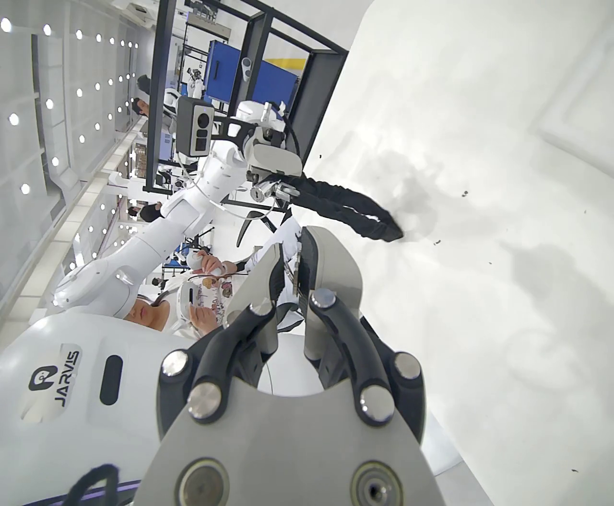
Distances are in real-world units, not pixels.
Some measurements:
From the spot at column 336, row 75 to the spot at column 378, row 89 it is 65 cm.
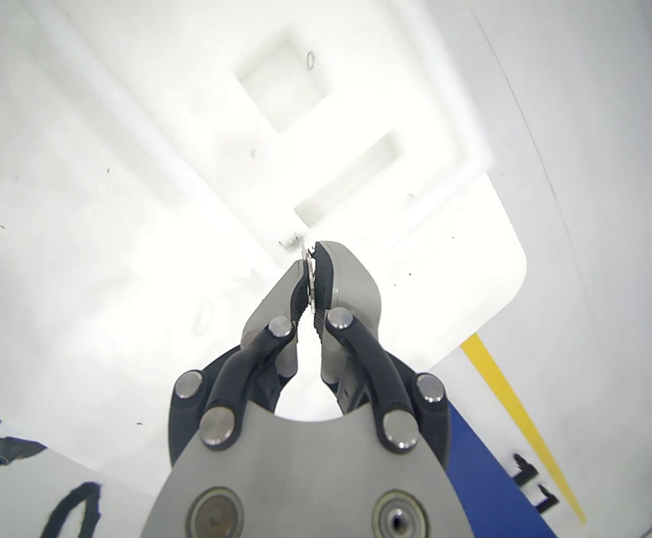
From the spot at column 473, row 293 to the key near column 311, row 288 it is 28 cm.
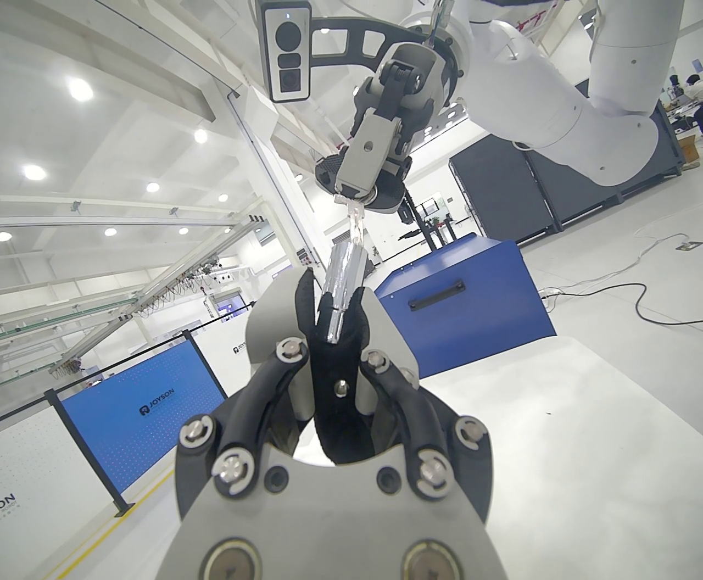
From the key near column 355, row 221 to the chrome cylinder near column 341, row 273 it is 4 cm.
